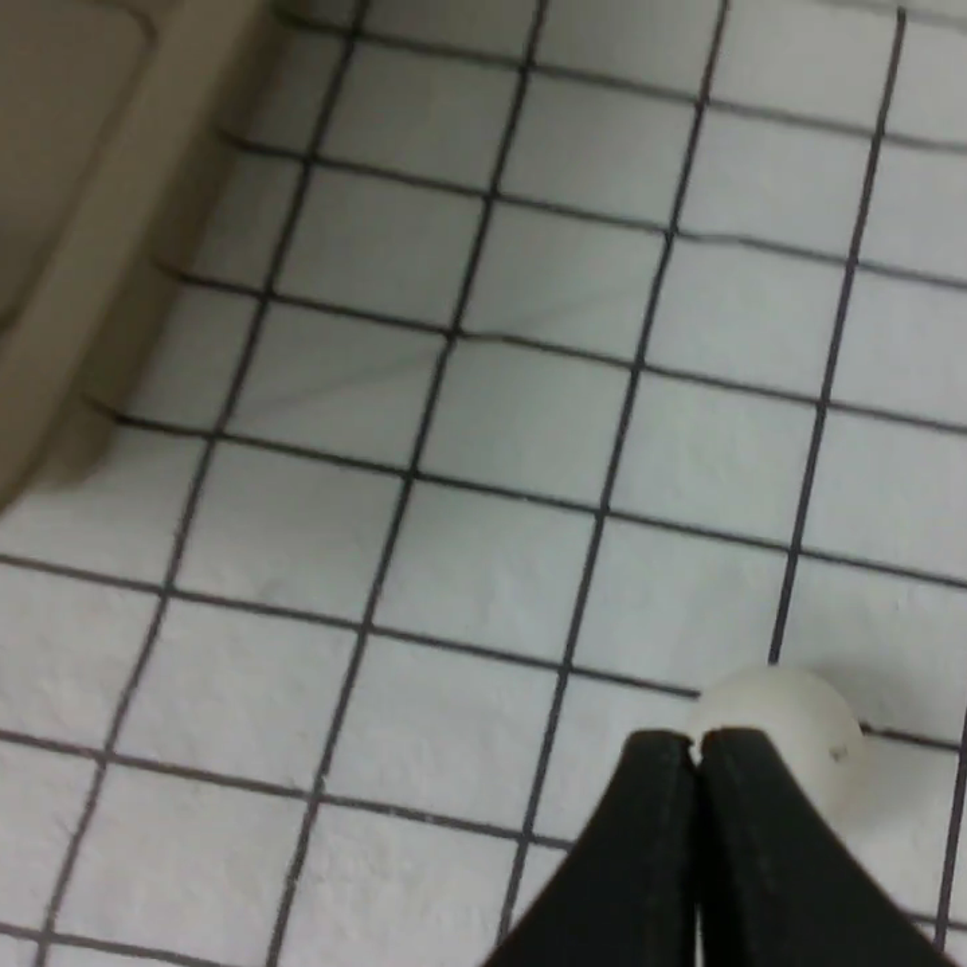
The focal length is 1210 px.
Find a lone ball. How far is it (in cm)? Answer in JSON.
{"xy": [809, 724], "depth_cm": 24.2}
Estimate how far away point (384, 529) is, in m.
0.240
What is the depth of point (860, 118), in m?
0.242
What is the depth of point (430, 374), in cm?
24.0
